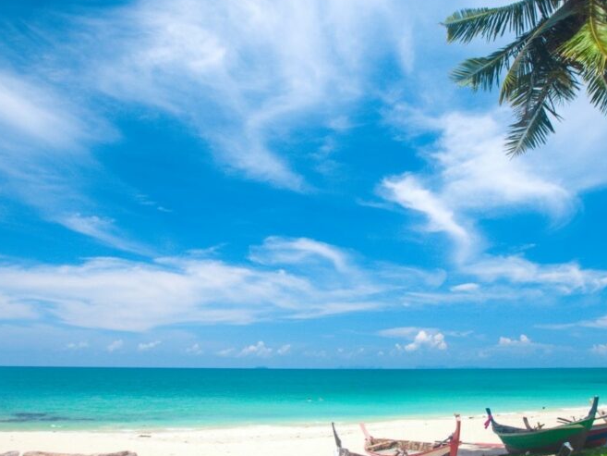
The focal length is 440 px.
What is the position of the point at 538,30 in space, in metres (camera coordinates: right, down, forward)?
(5.89, -4.91, 10.67)

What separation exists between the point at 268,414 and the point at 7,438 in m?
16.9

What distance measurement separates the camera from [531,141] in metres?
11.9

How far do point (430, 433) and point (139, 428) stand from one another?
15.9 meters

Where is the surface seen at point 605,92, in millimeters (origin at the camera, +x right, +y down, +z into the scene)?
(7606, -3400, 10413)

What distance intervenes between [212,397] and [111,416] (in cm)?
2069

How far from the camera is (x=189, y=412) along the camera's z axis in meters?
34.2

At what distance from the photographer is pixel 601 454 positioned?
10761 millimetres

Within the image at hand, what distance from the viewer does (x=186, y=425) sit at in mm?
27081

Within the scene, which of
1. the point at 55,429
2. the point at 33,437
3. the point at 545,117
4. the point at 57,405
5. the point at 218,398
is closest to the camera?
the point at 545,117

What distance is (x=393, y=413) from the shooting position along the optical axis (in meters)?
33.2

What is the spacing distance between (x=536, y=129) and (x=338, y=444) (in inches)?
388

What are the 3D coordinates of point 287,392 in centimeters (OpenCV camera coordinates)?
(-184, 2334, 6230)

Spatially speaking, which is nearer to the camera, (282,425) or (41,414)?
(282,425)

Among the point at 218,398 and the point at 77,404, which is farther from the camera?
the point at 218,398

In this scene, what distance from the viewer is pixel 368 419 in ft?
97.7

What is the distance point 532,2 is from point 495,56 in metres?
1.57

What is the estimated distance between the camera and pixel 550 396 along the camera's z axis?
50496 millimetres

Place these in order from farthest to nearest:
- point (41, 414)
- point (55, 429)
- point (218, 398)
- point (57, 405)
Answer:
point (218, 398) → point (57, 405) → point (41, 414) → point (55, 429)

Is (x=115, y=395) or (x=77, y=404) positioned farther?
(x=115, y=395)

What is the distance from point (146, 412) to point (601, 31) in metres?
36.3

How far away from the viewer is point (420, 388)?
73.5 m

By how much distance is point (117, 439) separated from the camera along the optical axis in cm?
2028
